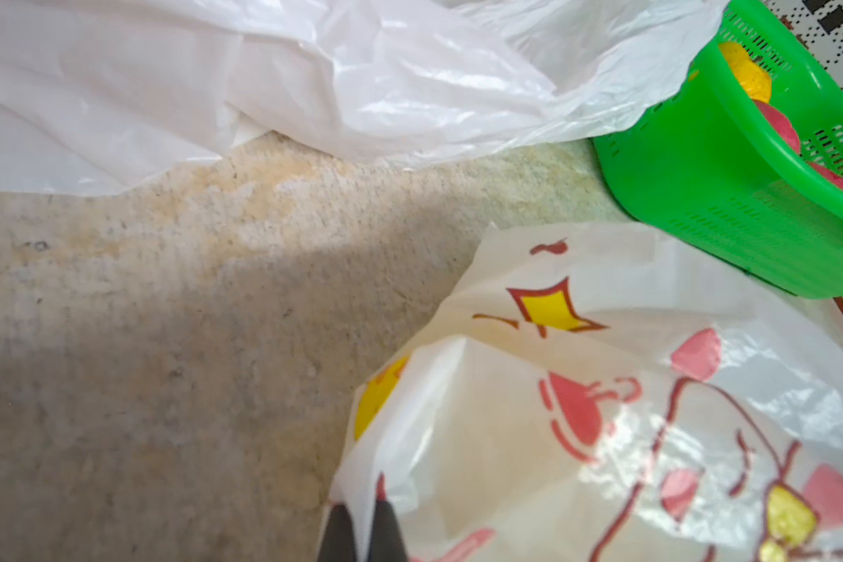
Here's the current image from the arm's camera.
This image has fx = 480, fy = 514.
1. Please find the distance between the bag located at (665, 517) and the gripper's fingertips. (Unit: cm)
6 centimetres.
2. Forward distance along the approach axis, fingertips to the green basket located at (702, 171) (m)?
0.21 metres forward.
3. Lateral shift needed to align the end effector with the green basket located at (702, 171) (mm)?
207 millimetres right.
